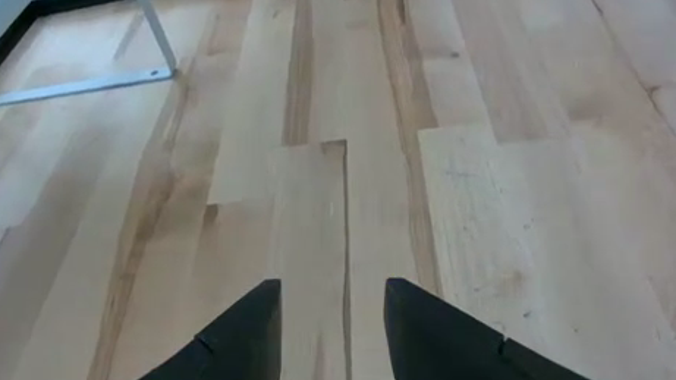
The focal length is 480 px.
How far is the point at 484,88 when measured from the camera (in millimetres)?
321

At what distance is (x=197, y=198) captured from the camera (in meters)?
0.29

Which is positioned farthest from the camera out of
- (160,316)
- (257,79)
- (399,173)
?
(257,79)

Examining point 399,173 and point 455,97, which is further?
point 455,97

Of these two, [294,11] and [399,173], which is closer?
[399,173]

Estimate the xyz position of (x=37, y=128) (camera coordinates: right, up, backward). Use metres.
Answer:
(-0.252, 0.052, -0.378)

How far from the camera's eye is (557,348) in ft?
0.66

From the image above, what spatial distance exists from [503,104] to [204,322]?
22.1 cm

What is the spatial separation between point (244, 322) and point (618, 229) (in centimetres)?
21.6

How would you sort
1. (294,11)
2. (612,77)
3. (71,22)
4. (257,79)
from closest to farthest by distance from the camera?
1. (612,77)
2. (257,79)
3. (294,11)
4. (71,22)

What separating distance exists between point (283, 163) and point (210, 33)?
20.2 centimetres

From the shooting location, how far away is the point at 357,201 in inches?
10.69

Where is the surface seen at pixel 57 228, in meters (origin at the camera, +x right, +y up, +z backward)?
(-0.184, -0.025, -0.294)

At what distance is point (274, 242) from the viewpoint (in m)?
0.26

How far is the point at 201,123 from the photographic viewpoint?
1.130ft

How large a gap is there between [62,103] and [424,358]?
1.370 ft

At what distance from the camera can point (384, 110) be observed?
32.2 centimetres

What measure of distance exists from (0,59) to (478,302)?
0.52 meters

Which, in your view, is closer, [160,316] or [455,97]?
[160,316]

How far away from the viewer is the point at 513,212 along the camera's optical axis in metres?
0.25

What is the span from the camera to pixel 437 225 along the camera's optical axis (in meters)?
0.25

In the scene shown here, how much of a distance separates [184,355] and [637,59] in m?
0.34

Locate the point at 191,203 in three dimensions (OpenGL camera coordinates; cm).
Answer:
(-9.2, -0.8, -29.1)
